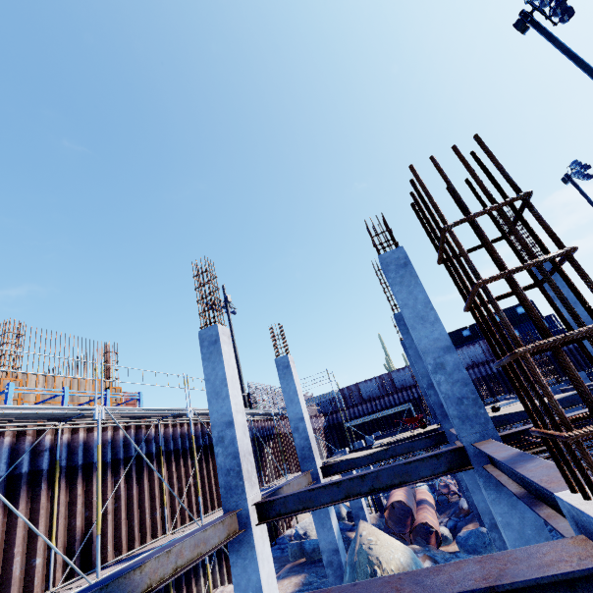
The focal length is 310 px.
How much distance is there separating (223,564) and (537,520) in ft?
43.4

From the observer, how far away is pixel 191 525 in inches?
464

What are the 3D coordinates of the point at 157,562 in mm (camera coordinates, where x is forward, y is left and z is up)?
(4571, 1983, -3801)

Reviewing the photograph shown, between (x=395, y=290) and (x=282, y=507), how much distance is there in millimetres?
5137

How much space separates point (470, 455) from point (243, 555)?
4746 mm

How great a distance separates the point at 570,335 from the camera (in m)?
1.50

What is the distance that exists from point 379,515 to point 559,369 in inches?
938

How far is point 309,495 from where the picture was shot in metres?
6.43

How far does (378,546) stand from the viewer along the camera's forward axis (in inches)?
274

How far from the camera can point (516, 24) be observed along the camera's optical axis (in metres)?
13.7

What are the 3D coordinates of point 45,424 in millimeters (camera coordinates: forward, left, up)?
(9025, 7082, -3623)

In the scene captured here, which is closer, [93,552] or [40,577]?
[40,577]

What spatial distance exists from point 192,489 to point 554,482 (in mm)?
14260

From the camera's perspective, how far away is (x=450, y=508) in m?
18.6

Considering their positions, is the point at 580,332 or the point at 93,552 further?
the point at 93,552

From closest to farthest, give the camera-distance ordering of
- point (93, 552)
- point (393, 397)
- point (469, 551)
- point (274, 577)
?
point (274, 577) → point (93, 552) → point (469, 551) → point (393, 397)

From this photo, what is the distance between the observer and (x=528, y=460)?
3255 millimetres

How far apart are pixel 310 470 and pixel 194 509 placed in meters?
5.91

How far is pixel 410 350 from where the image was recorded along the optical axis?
1110cm

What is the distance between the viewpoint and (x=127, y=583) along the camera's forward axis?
408cm

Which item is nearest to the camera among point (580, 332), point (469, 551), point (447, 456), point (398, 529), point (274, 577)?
point (580, 332)

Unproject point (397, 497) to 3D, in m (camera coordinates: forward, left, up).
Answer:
(14.24, -4.56, -9.07)

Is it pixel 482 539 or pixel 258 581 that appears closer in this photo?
pixel 258 581
